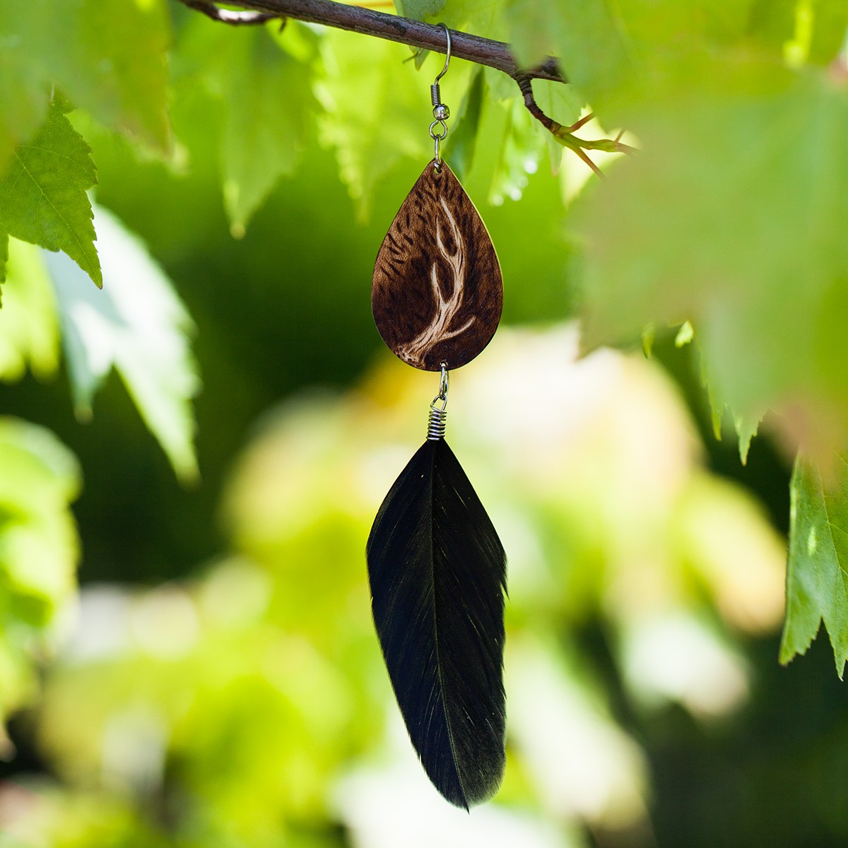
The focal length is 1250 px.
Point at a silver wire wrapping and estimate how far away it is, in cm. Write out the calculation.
Location: (437, 411)
Endpoints: (433, 441), (446, 363)
Size in pixels = sqrt((446 - 433)^2 + (441 - 363)^2) = 79 px
Real size: about 1.4 cm
Depth = focal length * real size / size in pixels = 1250 * 1.4 / 79 = 22.2 cm
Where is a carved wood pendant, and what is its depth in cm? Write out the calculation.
Location: (437, 277)
Endpoints: (434, 160), (436, 369)
Size in pixels = sqrt((436 - 434)^2 + (369 - 160)^2) = 209 px
Real size: about 3.8 cm
Depth = focal length * real size / size in pixels = 1250 * 3.8 / 209 = 22.7 cm
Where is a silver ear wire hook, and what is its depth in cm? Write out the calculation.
Location: (438, 105)
Endpoints: (437, 169), (444, 24)
Size in pixels = sqrt((444 - 437)^2 + (169 - 24)^2) = 145 px
Real size: about 2.7 cm
Depth = focal length * real size / size in pixels = 1250 * 2.7 / 145 = 23.3 cm
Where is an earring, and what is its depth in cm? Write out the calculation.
Location: (437, 492)
Endpoints: (444, 24), (455, 801)
Size in pixels = sqrt((455 - 444)^2 + (801 - 24)^2) = 777 px
Real size: about 13.7 cm
Depth = focal length * real size / size in pixels = 1250 * 13.7 / 777 = 22.0 cm
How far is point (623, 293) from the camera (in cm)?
16.1
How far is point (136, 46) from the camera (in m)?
0.170
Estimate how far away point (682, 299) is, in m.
0.160
